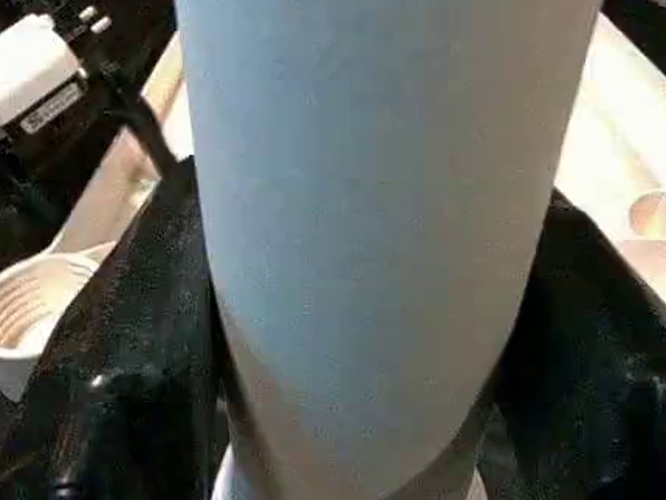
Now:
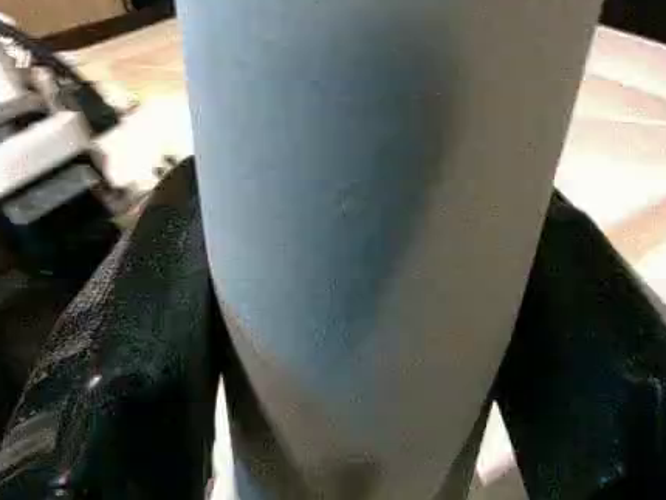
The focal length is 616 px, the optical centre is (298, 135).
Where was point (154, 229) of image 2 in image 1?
on the gripper
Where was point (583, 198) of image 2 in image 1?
hidden
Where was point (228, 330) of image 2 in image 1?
on the gripper
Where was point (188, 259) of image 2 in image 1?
on the gripper
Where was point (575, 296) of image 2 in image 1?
on the gripper
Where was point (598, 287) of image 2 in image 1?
on the gripper
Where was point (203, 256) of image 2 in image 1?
on the gripper
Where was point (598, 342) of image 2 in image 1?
on the gripper
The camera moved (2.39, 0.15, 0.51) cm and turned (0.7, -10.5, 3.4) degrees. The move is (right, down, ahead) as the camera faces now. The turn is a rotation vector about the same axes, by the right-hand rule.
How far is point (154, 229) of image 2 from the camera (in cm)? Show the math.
In image 1: it moves with the camera, so can't triangulate
Depth: about 7.5 cm
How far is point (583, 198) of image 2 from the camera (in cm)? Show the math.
In image 1: hidden, so can't triangulate
Depth: about 31.5 cm
